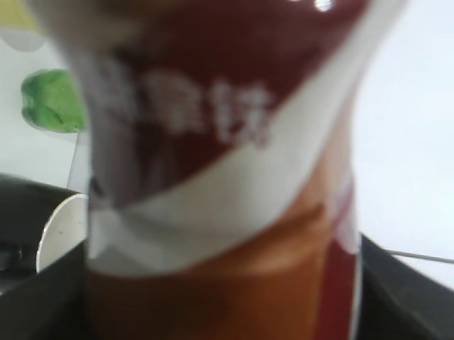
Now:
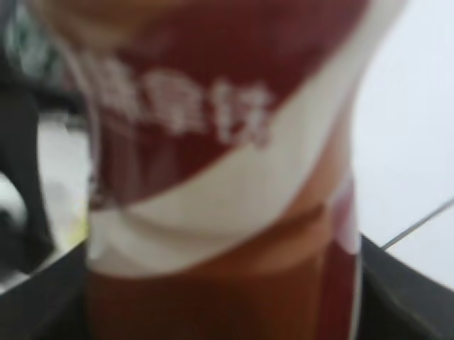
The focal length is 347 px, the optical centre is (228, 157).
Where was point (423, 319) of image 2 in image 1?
on the gripper
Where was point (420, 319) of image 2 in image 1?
on the gripper
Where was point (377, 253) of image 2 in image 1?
on the gripper
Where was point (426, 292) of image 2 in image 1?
on the gripper
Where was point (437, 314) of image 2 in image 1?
on the gripper
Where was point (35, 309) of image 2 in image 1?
on the gripper
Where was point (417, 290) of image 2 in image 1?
on the gripper
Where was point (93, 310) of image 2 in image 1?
on the gripper
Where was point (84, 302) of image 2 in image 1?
on the gripper
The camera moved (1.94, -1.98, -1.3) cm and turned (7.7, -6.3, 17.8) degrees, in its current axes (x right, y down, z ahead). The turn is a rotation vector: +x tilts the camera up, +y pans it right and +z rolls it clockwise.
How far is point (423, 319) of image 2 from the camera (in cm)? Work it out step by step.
Same point in image 1: it moves with the camera, so can't triangulate
Estimated depth ≈ 5.9 cm
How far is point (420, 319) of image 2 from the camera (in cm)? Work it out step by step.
Same point in image 1: it moves with the camera, so can't triangulate
Estimated depth ≈ 5.9 cm
